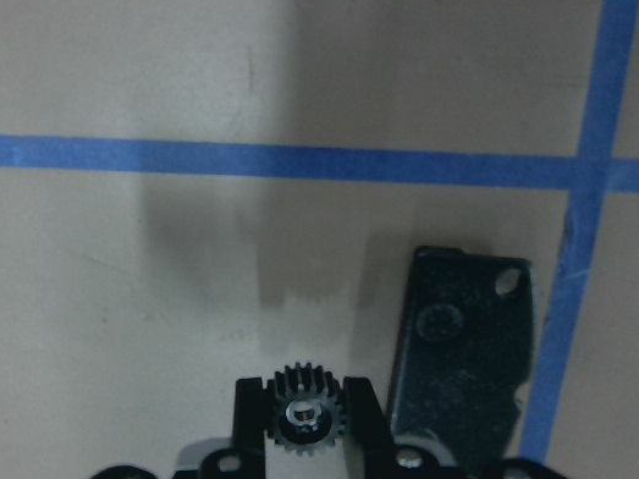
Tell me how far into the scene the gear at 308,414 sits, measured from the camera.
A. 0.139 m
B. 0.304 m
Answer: A
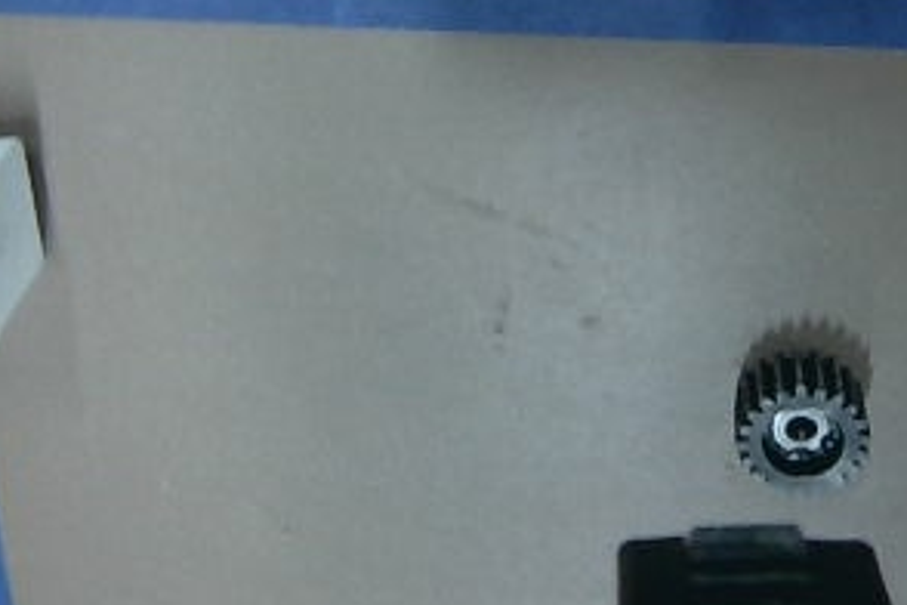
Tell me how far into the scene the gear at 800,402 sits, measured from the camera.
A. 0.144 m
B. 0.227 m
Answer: B
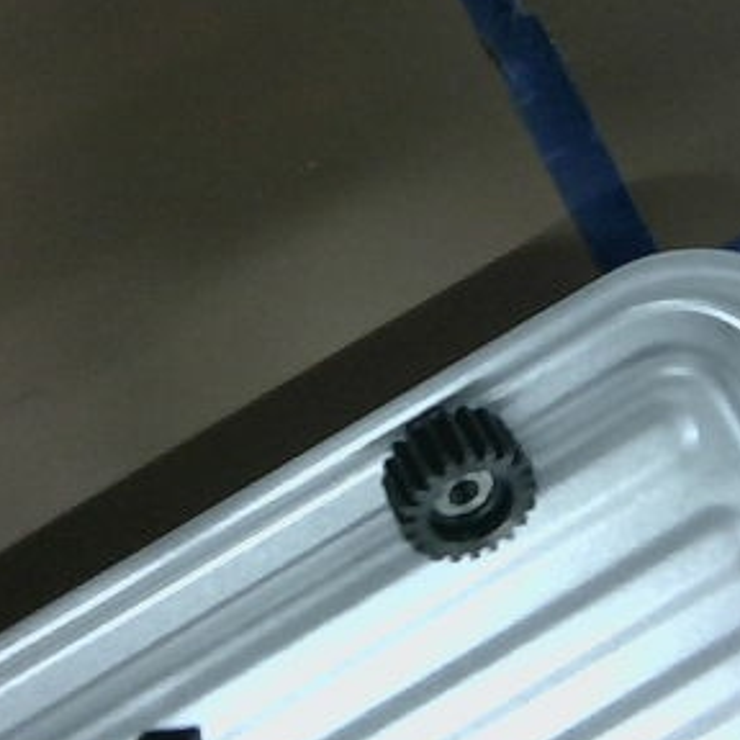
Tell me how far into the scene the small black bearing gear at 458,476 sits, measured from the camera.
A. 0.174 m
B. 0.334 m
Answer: A
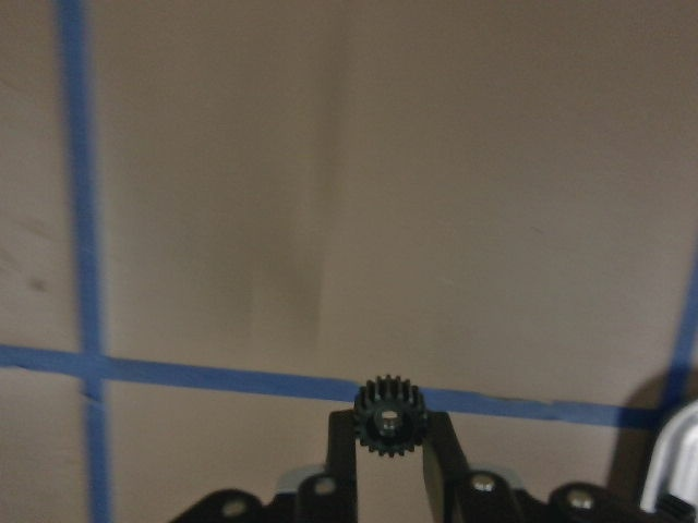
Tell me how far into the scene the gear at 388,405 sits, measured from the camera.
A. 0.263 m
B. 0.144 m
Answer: B
